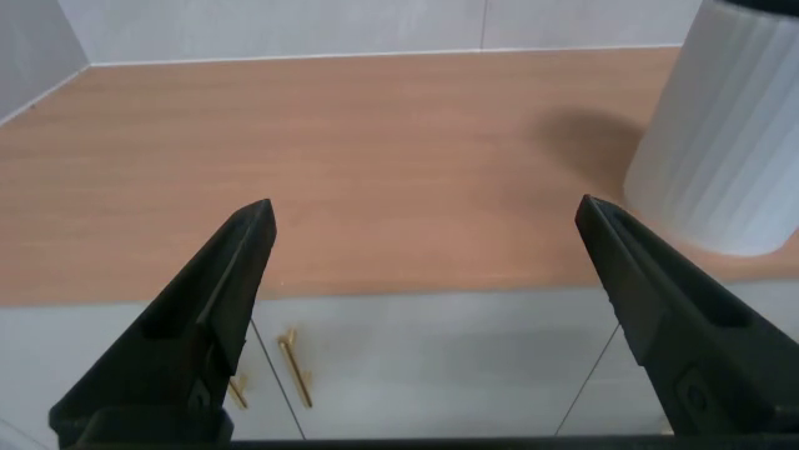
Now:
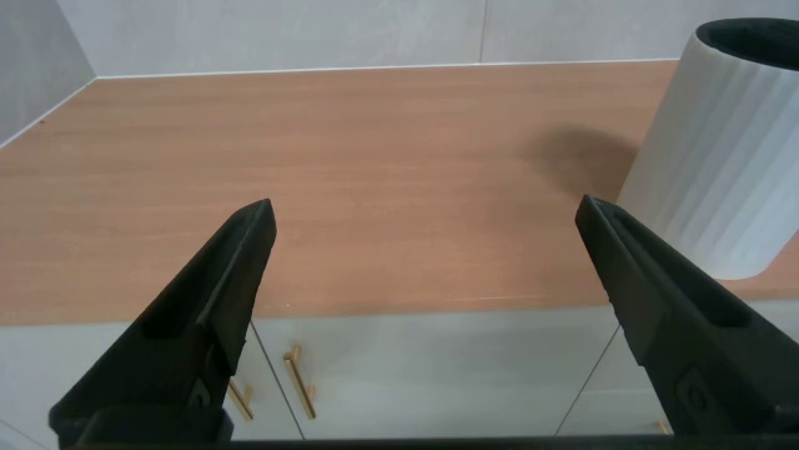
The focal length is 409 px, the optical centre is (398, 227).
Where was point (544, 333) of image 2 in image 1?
[551, 315]
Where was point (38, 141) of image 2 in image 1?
[29, 126]
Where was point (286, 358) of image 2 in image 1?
[281, 341]
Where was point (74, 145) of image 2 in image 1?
[66, 130]
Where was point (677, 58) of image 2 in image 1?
[679, 41]
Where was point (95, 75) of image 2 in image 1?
[89, 62]
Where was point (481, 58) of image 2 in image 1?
[482, 45]
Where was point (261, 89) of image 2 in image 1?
[259, 75]
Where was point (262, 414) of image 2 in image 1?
[257, 403]
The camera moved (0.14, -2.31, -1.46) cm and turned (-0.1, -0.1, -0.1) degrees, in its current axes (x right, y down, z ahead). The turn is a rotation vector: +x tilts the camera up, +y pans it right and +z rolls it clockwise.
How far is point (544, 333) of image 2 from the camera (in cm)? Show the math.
In image 1: (551, 315)
Lens distortion: small
Without the rotation = (551, 315) rotated by (0.1, 0.1, 0.1) degrees = (552, 315)
Shift in y = 315 - 333 = -18 px
Pixels from centre = 315 - 227 = 88 px
Depth = (focal length * move down - pixels from centre * move ahead) / shift = (409 * (-2.31) - 88 * (-1.46)) / (-18) = (-944.79 - (-128.48)) / (-18) = -816.31 / (-18) = 45.4 cm
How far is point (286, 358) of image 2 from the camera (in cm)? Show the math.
In image 1: (281, 341)
Lens distortion: small
Without the rotation = (281, 341) rotated by (0.1, 0.1, 0.1) degrees = (282, 340)
Shift in y = 340 - 358 = -18 px
Pixels from centre = 340 - 227 = 113 px
Depth = (focal length * move down - pixels from centre * move ahead) / shift = (409 * (-2.31) - 113 * (-1.46)) / (-18) = (-944.79 - (-164.98)) / (-18) = -779.81 / (-18) = 43.3 cm
